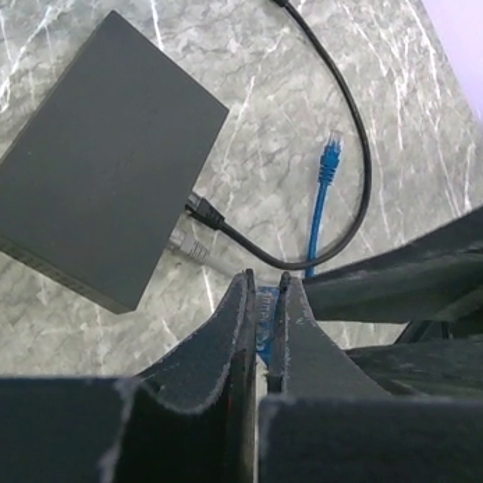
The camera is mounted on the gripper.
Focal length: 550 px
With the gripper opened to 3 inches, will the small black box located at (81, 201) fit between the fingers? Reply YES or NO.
NO
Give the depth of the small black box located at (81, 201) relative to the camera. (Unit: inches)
approximately 11.7 inches
